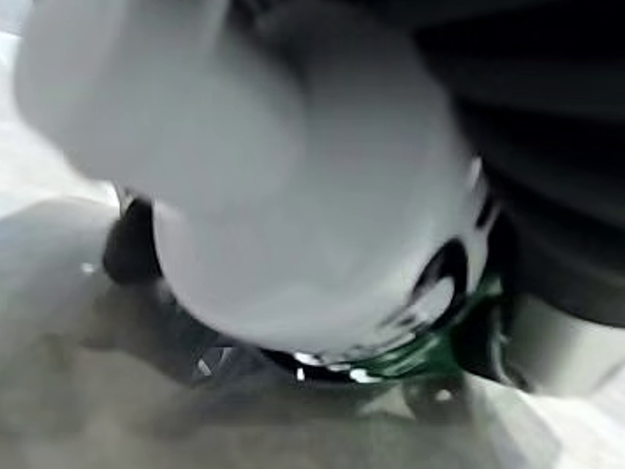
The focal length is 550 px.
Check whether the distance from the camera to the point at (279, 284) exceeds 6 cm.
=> yes
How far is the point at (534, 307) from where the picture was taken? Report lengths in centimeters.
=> 10.9
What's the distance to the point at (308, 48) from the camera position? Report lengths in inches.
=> 2.8
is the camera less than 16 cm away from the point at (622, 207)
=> yes
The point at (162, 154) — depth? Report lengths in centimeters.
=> 6.8
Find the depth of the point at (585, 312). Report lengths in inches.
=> 3.8
